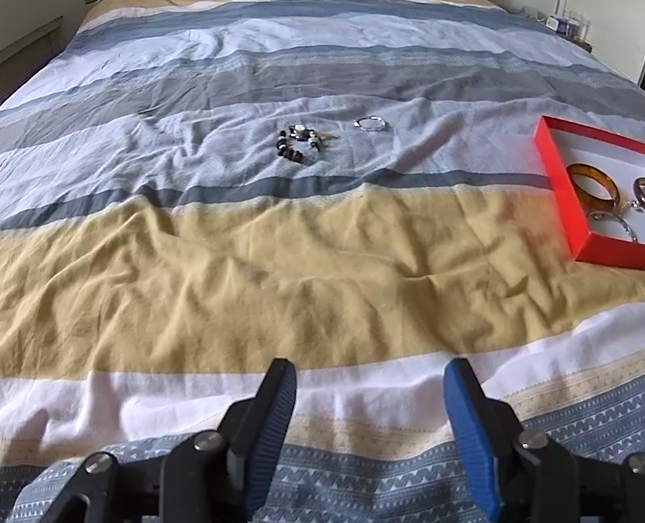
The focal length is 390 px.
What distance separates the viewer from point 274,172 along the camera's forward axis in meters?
0.36

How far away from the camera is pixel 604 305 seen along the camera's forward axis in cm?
25.2

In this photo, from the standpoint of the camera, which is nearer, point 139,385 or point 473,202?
point 139,385

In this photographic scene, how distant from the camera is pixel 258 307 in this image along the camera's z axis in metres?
0.25

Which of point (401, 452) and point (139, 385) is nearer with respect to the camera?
point (401, 452)

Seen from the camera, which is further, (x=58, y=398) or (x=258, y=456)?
(x=58, y=398)

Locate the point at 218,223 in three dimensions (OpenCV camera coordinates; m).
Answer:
(-0.090, -0.033, 0.322)

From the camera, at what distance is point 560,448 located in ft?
0.21

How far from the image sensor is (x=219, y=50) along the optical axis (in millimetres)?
675

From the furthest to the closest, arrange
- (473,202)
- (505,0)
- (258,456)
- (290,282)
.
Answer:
(505,0) > (473,202) > (290,282) > (258,456)

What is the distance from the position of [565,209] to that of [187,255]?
344mm

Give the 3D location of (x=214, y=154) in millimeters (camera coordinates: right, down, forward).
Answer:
(-117, -114, 392)

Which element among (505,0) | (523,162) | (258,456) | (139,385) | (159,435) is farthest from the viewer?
(505,0)

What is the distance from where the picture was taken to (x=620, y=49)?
1180 millimetres

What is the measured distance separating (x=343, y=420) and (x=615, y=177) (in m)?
0.44

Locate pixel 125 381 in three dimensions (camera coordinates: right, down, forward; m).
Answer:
(-0.132, 0.077, 0.222)

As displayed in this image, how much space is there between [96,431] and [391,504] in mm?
182

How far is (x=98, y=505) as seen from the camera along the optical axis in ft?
0.18

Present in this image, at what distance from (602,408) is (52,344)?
39.1 centimetres

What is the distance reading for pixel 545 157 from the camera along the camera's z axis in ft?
1.23

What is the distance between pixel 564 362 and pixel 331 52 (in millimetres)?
630

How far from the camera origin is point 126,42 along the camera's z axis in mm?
864

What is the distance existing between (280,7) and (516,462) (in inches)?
48.66
